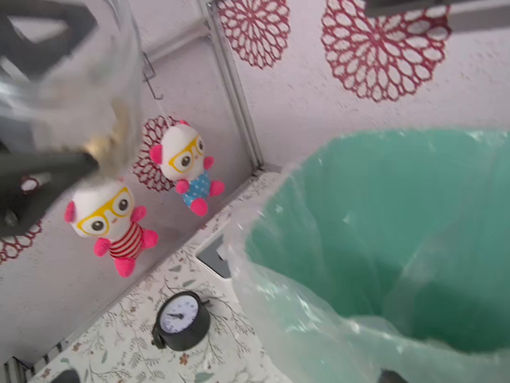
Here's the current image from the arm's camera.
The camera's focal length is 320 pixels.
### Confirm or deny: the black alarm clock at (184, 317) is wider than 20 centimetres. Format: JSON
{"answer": false}

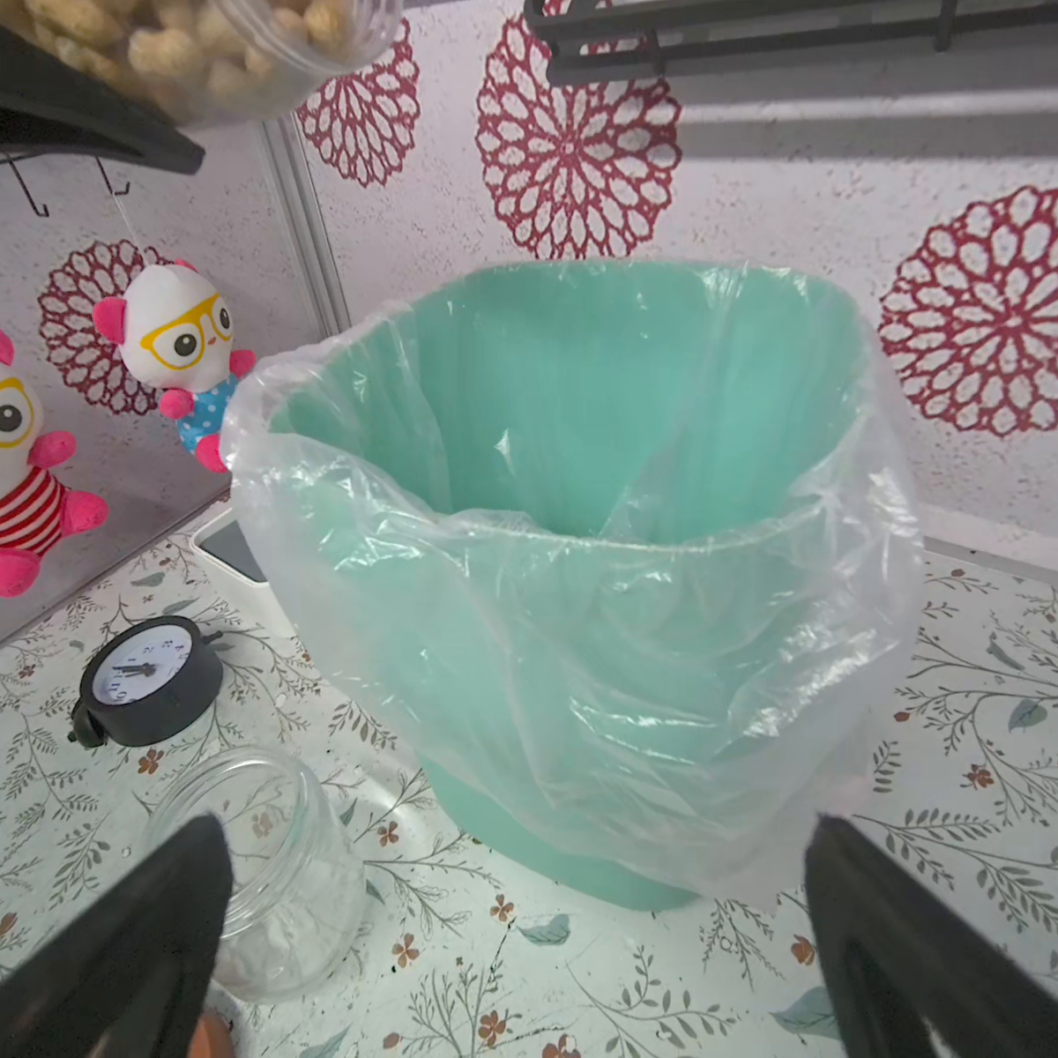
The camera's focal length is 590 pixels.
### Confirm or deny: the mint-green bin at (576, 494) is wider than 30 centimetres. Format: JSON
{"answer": false}

